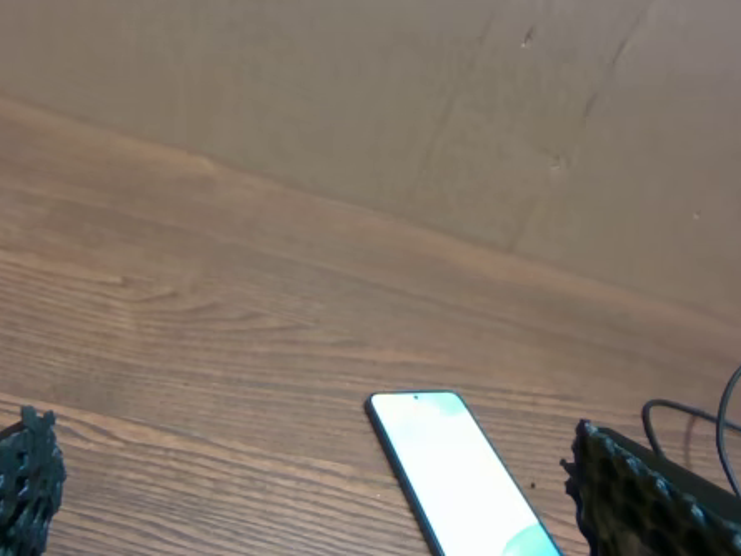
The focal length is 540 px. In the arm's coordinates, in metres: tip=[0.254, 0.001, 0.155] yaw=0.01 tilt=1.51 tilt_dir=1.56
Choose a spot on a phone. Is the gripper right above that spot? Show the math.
Phone: pixel (477, 516)
Where the gripper would land: below the image
Error right in the image ≈ 0.148 m
Error up in the image ≈ 0.122 m
Image right, in the arm's axes = (cos(yaw), sin(yaw)) = (cos(0.01), sin(0.01)) = (1.000, 0.010)
Image up, in the arm's axes = (-sin(yaw), cos(yaw)) = (-0.010, 1.000)
Move = error right × image right + error up × image up = 0.148 × (1.000, 0.010) + 0.122 × (-0.010, 1.000) = (0.147, 0.123) m
New position = tip + move = (0.254, 0.001) + (0.147, 0.123) = (0.401, 0.124) m
Distance to move = √(0.147² + 0.123²) = 0.192 m
Lined up (within 0.02 m)? 0.192 ≥ 0.02, so no
